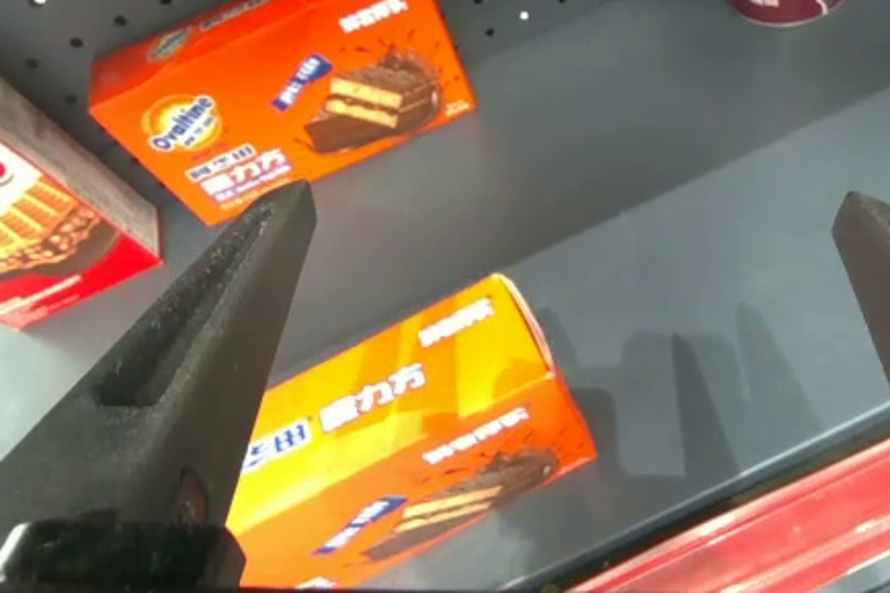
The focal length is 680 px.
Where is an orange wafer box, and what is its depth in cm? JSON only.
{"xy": [308, 74], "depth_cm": 36.2}
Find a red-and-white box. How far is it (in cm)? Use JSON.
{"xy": [3, 212], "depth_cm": 34.1}
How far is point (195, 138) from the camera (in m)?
0.364
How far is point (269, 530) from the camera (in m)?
0.197
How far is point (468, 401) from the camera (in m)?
0.196
